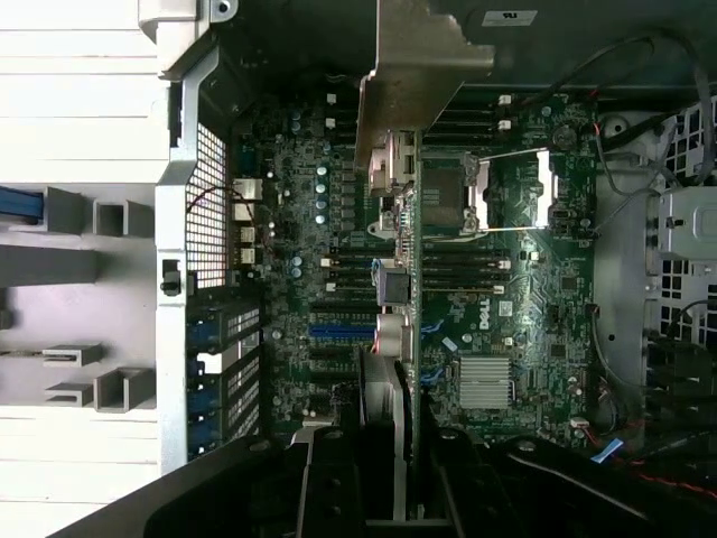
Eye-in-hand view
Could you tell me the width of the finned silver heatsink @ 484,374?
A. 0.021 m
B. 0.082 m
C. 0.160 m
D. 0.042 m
D
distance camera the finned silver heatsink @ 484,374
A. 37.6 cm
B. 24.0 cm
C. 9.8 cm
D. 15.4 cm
A
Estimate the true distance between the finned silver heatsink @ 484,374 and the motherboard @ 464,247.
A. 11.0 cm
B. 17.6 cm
A
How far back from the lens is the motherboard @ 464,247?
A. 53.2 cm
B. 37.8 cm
B
